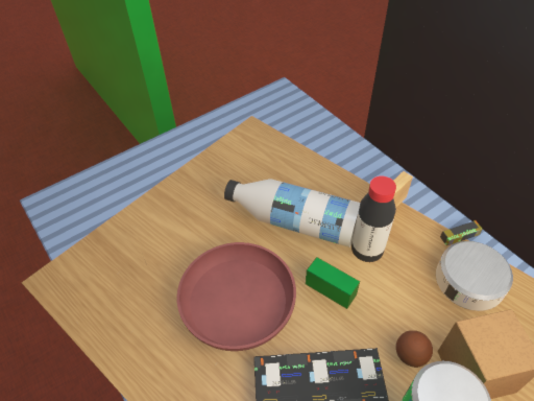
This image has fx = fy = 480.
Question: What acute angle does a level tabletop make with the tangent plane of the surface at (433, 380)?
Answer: 0 degrees

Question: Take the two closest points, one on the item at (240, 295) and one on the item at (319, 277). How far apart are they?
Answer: 17 mm

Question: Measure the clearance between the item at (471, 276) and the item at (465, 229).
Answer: 15 mm

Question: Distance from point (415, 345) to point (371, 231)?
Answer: 140 mm

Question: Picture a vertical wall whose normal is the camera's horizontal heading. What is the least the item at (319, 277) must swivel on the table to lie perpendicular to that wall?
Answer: 53 degrees

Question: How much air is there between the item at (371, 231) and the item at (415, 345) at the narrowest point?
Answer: 110 mm

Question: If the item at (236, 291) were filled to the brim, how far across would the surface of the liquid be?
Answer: 138 mm

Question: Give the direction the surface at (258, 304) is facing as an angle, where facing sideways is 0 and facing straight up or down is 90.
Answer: 90 degrees

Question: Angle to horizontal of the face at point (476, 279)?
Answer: 0 degrees

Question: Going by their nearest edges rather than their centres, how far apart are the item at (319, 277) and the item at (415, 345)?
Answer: 69 mm

